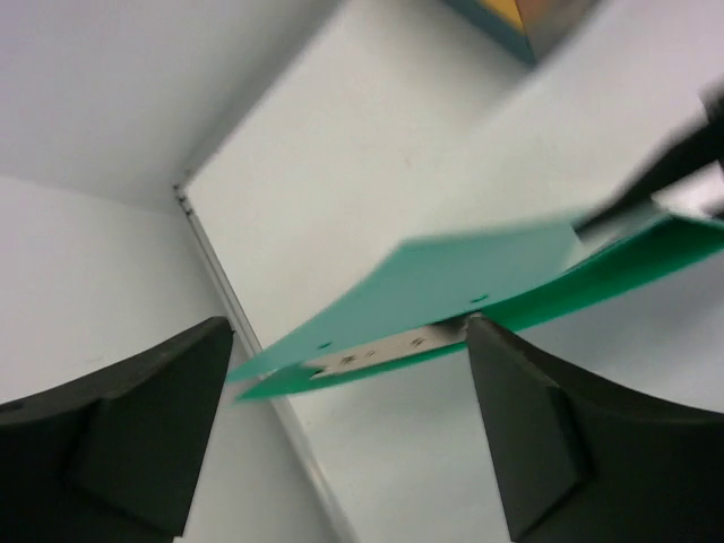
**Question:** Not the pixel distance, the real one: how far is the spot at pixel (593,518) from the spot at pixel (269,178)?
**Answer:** Roughly 60.4 centimeters.

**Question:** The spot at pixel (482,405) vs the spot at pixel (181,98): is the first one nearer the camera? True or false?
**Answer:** True.

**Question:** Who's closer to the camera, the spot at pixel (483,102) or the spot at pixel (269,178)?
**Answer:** That would be the spot at pixel (483,102).

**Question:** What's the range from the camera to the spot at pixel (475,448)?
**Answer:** Roughly 45.1 centimeters from the viewpoint.

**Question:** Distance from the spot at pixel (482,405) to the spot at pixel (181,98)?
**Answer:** It comes to 66.8 centimeters.

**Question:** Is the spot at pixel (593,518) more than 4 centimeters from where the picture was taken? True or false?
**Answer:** True.

